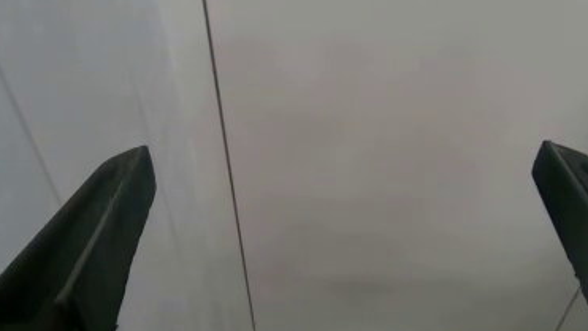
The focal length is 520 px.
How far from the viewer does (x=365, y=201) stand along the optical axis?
52.4 centimetres

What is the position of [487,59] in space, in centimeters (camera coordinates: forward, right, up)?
(41.3, 15.6, 8.5)

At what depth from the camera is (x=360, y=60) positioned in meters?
0.420

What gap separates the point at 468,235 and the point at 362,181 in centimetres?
14.3

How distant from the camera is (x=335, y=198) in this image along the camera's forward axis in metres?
0.522

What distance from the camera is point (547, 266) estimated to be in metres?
0.581

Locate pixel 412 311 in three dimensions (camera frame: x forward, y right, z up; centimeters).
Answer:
(65.1, 15.4, -18.8)

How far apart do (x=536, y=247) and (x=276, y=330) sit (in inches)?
13.68

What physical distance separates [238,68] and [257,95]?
29 mm

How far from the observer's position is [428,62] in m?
0.418

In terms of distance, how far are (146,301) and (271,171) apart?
0.560 feet

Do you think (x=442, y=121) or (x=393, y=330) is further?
(x=393, y=330)

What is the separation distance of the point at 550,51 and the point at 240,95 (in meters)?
0.256

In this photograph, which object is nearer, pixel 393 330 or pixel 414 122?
pixel 414 122

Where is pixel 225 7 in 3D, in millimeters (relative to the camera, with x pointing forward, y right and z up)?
(398, -51, 120)

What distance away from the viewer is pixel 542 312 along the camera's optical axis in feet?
2.104

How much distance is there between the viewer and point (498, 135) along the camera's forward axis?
46.1 centimetres

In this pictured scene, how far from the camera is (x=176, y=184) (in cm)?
46.3

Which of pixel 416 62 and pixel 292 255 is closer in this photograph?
pixel 416 62

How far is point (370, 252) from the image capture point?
57.5 centimetres

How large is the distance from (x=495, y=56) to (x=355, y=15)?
11.8cm
